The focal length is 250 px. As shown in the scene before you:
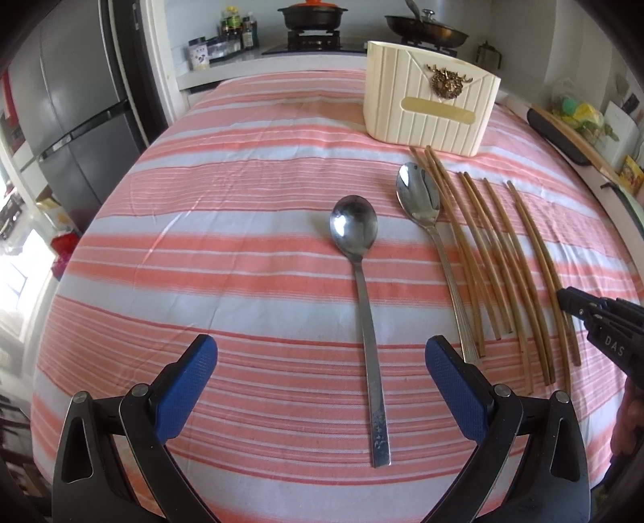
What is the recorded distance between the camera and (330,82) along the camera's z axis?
448 millimetres

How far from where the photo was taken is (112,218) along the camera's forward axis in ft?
0.681

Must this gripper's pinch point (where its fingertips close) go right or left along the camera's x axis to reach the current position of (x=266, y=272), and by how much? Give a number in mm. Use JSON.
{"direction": "left", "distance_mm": 36}

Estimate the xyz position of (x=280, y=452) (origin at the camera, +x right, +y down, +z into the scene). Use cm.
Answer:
(-2.0, 9.8, 10.3)

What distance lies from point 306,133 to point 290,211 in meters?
0.144

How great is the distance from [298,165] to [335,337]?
0.179 meters

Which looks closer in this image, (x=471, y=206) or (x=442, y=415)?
(x=442, y=415)

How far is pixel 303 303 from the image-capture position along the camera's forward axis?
155mm

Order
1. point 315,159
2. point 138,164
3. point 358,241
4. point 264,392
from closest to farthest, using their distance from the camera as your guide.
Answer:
point 264,392, point 358,241, point 315,159, point 138,164

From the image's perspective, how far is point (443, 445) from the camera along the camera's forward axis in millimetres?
100

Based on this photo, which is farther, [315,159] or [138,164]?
[138,164]

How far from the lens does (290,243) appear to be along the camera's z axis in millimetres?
183

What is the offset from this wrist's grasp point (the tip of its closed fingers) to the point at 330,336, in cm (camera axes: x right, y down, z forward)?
(0.6, 0.7, 1.3)

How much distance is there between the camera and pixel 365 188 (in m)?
0.220

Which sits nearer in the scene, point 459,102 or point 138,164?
point 459,102

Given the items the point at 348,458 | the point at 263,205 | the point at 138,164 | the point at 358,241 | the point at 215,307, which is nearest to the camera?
the point at 348,458

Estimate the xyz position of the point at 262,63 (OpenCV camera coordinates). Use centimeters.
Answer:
(-15.6, -55.0, 49.4)

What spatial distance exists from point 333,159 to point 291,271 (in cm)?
14.6

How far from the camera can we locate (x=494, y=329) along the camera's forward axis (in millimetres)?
138

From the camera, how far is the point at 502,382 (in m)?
0.117

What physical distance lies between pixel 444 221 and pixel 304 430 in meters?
0.194

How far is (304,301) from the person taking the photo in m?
0.156

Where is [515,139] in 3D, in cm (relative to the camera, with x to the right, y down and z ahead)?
(38.9, -25.2, 33.0)

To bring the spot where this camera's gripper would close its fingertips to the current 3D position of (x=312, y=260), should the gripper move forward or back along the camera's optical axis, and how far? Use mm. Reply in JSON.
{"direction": "forward", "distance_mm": 44}

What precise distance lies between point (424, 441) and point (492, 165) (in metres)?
0.337

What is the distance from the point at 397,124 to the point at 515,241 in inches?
7.35

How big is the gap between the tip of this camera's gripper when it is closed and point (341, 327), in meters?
0.021
